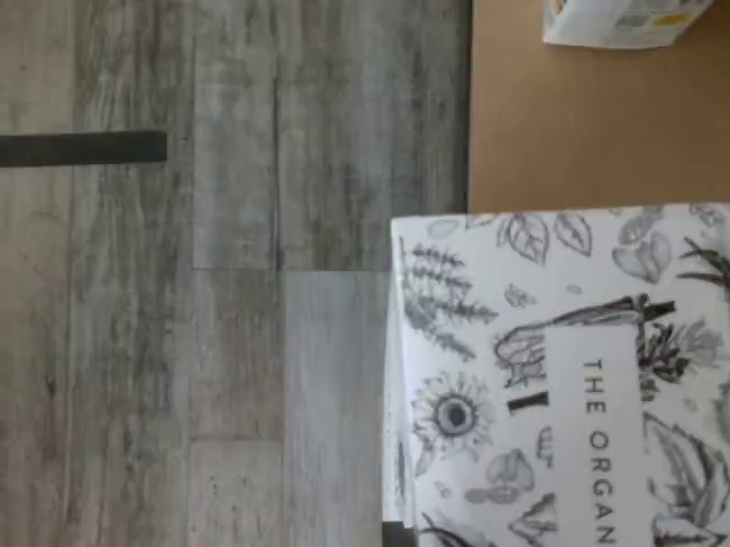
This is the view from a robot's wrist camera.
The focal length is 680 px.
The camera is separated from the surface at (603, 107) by twelve inches.
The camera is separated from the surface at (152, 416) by sixteen inches.
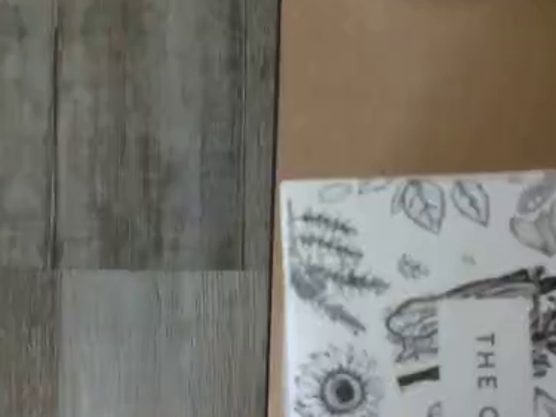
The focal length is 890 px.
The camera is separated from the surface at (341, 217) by six inches.
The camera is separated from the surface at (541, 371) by five inches.
